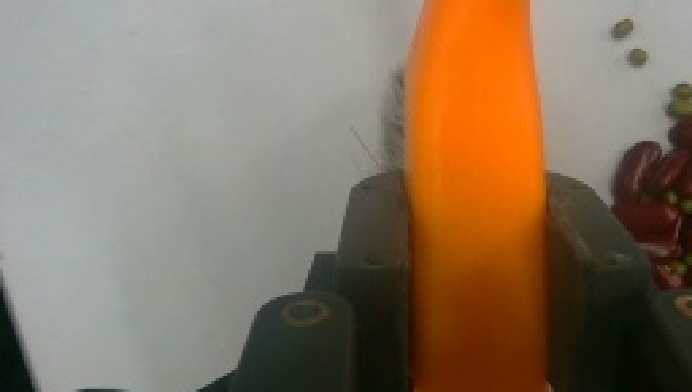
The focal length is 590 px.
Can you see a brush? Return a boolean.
true
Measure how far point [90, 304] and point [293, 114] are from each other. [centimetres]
roughly 8.3 cm
